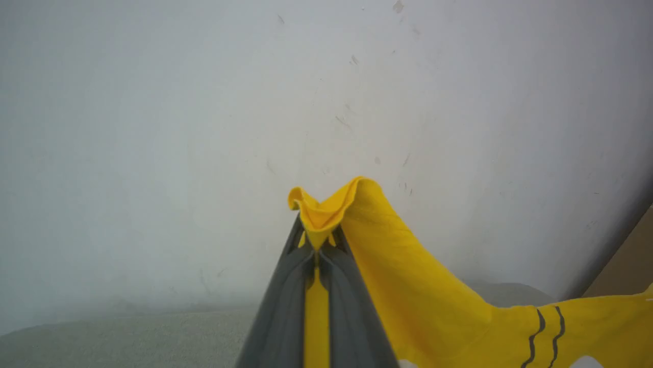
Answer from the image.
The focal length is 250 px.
> depth check: point (526, 88) vs the white wall near (153, 128), which is farther
Point (526, 88).
> Between point (245, 121) and point (479, 171), which is at greater depth?
Point (479, 171).
> Distance of point (462, 273) from camera < 29 cm? Yes or no?
No.
> Distance of point (259, 230) from camera < 90 cm? Yes or no?
Yes.
> How far is the white wall near (153, 128) from point (526, 88)?
About 69 cm.
> Along the viewing direction, how far away is point (254, 305)?
About 52 cm.
